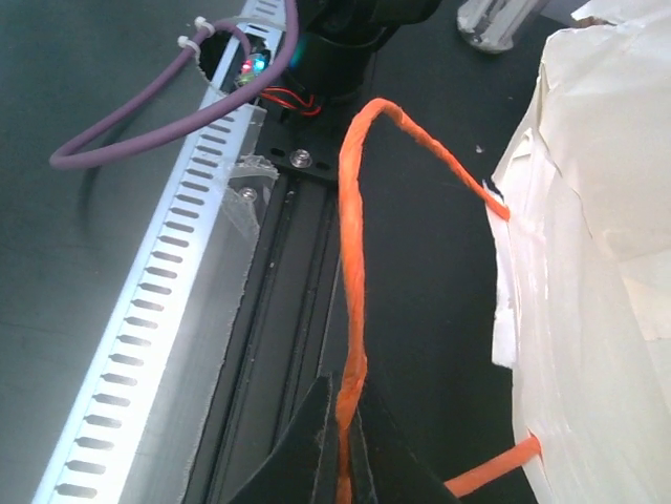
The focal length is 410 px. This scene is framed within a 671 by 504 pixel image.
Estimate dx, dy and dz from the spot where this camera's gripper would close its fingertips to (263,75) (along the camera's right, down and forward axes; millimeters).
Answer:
(-36, -122, 108)

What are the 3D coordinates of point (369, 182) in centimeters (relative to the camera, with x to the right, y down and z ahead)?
(3.1, -5.7, 32.9)

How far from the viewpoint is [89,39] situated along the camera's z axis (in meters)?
0.314

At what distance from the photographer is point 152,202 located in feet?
0.904

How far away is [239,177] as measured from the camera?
0.299 m

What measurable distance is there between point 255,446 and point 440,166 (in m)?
0.261

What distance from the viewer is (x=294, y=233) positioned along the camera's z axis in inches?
11.51

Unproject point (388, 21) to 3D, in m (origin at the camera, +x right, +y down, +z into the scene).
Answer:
(0.036, -0.147, 0.259)

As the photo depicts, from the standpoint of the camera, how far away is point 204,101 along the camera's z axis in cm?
31.8

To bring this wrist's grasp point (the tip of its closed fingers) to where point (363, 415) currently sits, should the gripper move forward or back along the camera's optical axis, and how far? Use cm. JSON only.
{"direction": "back", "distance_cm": 1.8}

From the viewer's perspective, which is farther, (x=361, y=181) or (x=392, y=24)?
(x=361, y=181)

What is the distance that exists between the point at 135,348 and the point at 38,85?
0.672 feet

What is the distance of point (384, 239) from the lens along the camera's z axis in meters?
0.310

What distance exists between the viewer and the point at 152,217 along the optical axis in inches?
10.69

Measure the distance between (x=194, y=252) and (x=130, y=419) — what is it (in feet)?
0.344

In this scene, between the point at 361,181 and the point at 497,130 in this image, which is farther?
the point at 497,130

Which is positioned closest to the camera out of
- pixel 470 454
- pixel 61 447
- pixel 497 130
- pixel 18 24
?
pixel 61 447

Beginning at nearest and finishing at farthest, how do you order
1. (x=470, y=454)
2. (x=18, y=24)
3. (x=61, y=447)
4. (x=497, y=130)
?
1. (x=61, y=447)
2. (x=470, y=454)
3. (x=18, y=24)
4. (x=497, y=130)

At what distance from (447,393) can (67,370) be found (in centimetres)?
23.1

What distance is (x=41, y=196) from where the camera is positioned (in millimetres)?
259

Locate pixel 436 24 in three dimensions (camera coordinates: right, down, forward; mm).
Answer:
(112, -243, 434)

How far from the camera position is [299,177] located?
1.020 feet

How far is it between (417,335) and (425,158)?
15.6 cm

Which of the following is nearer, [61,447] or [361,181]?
[61,447]

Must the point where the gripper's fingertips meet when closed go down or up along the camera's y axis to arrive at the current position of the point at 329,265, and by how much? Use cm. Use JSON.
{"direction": "up", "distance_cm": 2.5}

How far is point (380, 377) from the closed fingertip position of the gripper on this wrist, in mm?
181

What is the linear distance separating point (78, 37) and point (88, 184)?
133 millimetres
